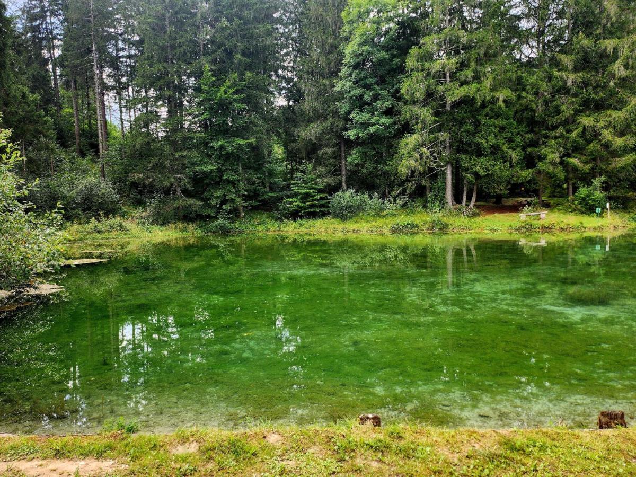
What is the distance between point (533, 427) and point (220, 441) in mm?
2613

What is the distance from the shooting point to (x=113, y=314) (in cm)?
676

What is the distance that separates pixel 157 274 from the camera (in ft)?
34.2

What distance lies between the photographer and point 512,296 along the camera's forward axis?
23.8ft

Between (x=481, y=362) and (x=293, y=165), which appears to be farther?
(x=293, y=165)

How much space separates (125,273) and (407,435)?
10127mm

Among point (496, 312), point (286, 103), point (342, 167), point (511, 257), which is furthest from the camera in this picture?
point (286, 103)

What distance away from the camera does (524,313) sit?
6.16 metres

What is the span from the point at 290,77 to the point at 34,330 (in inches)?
1140

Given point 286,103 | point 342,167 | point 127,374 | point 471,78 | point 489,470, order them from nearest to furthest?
point 489,470, point 127,374, point 471,78, point 342,167, point 286,103

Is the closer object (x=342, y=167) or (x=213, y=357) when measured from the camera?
(x=213, y=357)

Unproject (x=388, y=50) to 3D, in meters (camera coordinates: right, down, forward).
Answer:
(4.93, -13.13, 24.72)

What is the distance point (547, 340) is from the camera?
4945 mm

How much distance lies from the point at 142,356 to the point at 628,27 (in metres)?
31.1

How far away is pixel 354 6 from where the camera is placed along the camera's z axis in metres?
23.9

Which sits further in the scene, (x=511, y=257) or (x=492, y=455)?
(x=511, y=257)

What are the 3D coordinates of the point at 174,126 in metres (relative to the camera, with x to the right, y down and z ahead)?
(-9.70, -7.52, 23.92)

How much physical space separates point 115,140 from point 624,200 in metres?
36.6

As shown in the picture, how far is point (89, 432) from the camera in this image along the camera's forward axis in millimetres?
3148

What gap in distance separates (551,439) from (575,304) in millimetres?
5083

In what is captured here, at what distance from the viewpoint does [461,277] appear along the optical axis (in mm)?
9008

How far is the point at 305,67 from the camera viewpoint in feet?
86.2

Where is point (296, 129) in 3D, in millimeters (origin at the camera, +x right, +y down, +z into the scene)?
(-1634, -8333, 27016)
